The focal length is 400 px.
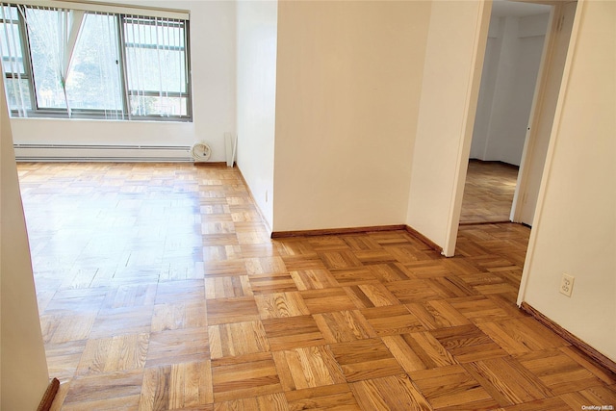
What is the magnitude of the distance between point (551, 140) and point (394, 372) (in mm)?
1477

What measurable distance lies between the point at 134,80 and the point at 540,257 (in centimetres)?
555

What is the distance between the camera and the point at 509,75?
285 inches

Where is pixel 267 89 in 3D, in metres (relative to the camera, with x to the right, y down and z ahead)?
(-0.34, -0.97, 3.35)

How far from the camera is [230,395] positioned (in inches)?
62.6

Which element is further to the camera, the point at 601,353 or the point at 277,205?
the point at 277,205

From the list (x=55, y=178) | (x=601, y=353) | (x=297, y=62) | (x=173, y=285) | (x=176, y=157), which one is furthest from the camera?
(x=176, y=157)

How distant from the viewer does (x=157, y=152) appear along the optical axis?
19.8ft

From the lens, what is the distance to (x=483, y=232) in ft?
12.1

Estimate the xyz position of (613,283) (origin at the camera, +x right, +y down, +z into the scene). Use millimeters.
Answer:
(1398, 357, 1830)

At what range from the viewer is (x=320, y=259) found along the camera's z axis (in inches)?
116

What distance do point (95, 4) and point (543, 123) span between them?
18.4ft

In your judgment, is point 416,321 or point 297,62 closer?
point 416,321

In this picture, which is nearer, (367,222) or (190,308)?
(190,308)

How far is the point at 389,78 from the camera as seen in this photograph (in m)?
3.23

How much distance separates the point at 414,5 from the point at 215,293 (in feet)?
8.55

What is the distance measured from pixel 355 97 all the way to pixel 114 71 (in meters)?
4.07

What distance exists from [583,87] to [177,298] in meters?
2.41

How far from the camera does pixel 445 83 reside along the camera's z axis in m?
3.01

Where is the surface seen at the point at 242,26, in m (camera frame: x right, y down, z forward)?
(-0.83, -2.25, 5.02)

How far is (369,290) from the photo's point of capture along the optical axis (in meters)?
2.51

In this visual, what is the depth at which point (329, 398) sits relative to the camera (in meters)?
1.60

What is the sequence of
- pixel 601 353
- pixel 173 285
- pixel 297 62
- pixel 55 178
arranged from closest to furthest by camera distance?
pixel 601 353
pixel 173 285
pixel 297 62
pixel 55 178
